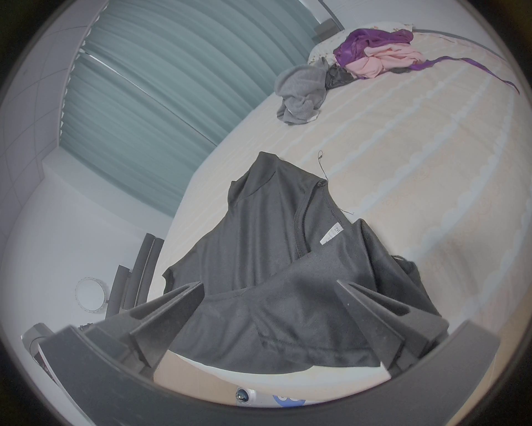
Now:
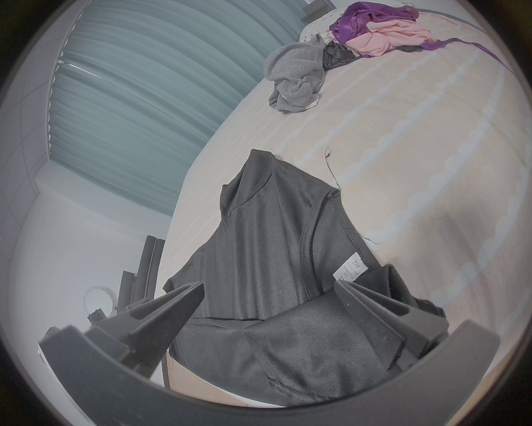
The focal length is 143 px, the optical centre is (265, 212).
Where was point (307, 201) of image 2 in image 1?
[302, 189]
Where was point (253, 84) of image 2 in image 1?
[262, 96]
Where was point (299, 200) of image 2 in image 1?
[296, 189]
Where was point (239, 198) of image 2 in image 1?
[245, 191]
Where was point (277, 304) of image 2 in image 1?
[273, 271]
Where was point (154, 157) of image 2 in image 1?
[162, 158]
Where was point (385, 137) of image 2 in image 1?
[365, 142]
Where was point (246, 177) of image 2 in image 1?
[253, 174]
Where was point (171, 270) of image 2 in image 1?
[172, 260]
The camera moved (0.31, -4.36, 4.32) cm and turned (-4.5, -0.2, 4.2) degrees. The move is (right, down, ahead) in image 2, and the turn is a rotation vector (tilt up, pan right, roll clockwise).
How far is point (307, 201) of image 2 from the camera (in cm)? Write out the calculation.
Same point in image 1: (302, 189)
Lens distortion: small
Without the rotation = (302, 189) rotated by (4.5, 0.2, -4.2) degrees = (301, 175)
Parallax in y = 175 − 201 = -26 px
Pixels from centre = 175 − 212 = -37 px
Depth = (focal length × move down − pixels from centre × move ahead) ÷ parallax = (143 × (-4.36) − (-37) × 4.32) ÷ (-26) = (-623.48 − (-159.84)) ÷ (-26) = -463.64 ÷ (-26) = 17.8 cm
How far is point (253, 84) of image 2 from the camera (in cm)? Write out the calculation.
Same point in image 1: (262, 96)
Lens distortion: too large to triangulate
Depth by eye ≈ 107.0 cm
